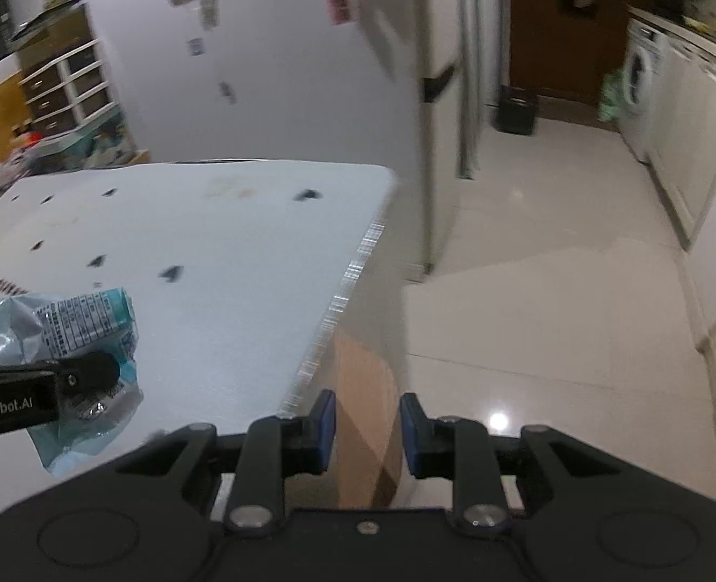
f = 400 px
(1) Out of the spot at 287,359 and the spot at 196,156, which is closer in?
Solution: the spot at 287,359
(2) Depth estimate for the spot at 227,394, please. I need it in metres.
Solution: 0.304 metres
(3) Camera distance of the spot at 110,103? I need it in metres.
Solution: 1.184 metres
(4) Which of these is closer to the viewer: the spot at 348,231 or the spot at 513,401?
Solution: the spot at 348,231
